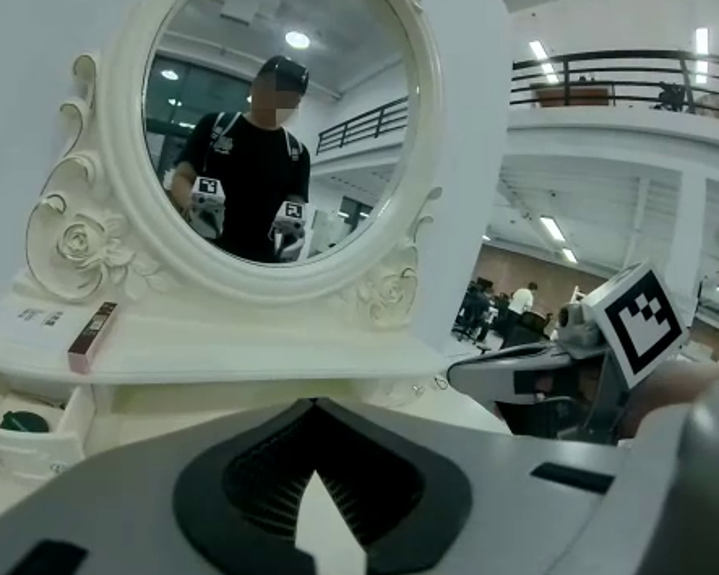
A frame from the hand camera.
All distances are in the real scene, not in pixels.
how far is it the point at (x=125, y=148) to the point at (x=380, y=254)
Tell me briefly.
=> That's roughly 411 millimetres.
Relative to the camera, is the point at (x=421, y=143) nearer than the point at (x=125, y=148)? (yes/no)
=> no
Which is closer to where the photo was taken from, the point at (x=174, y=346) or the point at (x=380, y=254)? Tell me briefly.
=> I'd say the point at (x=174, y=346).
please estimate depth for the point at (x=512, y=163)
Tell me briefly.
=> Around 2514 millimetres.
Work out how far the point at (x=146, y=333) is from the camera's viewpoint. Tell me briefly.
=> About 230 millimetres.
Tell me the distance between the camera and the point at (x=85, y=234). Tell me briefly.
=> Maybe 170 millimetres.
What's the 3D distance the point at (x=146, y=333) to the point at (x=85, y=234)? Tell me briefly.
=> Just about 145 millimetres.
